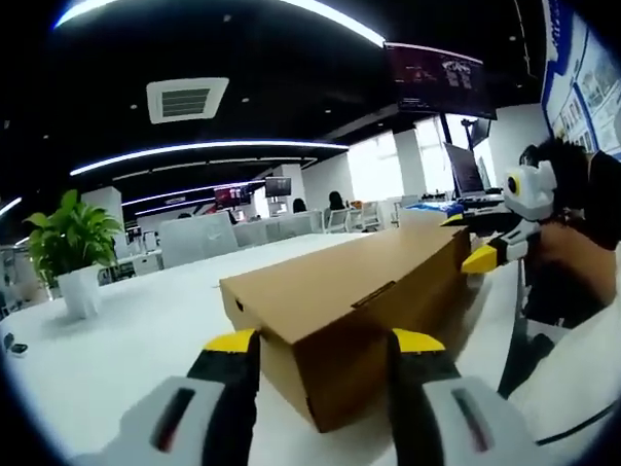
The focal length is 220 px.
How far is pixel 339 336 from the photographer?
10.1 centimetres

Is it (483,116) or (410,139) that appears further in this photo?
(410,139)

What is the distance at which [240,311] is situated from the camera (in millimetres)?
153

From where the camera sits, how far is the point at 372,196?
17.472ft

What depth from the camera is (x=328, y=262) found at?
201 mm

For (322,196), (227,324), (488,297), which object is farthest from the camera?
(322,196)

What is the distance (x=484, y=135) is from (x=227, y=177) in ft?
19.980

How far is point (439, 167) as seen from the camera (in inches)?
156.69

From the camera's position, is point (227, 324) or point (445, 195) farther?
point (445, 195)

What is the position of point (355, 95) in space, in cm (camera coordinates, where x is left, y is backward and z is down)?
(-73.9, -311.1, -236.9)

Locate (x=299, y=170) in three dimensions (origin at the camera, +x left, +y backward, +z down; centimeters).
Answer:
(31.8, -605.9, -180.7)

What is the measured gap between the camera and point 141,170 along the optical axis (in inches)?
147.60

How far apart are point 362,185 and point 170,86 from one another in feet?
16.045

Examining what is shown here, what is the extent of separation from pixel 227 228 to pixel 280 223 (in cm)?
35.5

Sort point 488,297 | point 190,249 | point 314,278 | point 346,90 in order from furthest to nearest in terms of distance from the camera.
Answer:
point 346,90 > point 190,249 > point 488,297 > point 314,278

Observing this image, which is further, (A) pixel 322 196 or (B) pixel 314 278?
(A) pixel 322 196

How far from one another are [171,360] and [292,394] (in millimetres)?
199

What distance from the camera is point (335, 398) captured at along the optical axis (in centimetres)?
10.5

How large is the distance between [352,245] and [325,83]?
328.1 centimetres

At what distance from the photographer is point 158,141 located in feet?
9.165

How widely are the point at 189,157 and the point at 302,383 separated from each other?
5.345m

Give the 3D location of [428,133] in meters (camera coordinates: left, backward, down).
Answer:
(-2.641, -4.007, -2.291)

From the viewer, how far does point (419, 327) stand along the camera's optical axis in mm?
162
